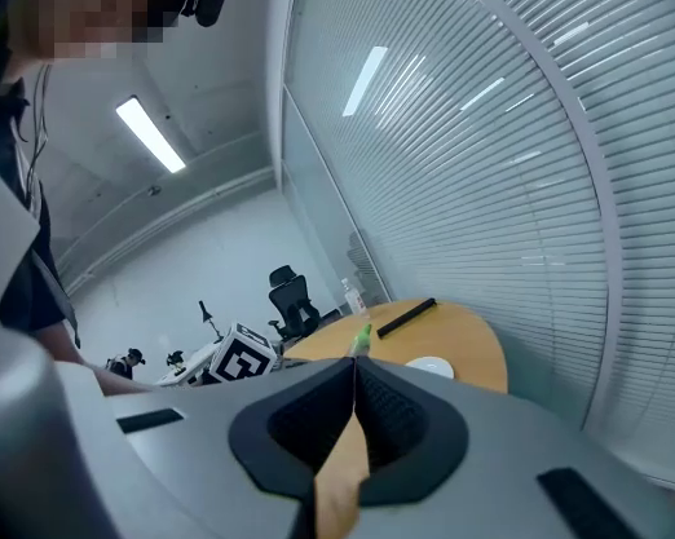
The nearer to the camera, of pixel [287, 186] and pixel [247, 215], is pixel [287, 186].
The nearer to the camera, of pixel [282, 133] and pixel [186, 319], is pixel [282, 133].
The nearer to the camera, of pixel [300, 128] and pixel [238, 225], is pixel [300, 128].
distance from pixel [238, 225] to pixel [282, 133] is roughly 7.1 feet
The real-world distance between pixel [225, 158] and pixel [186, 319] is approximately 9.7 feet.
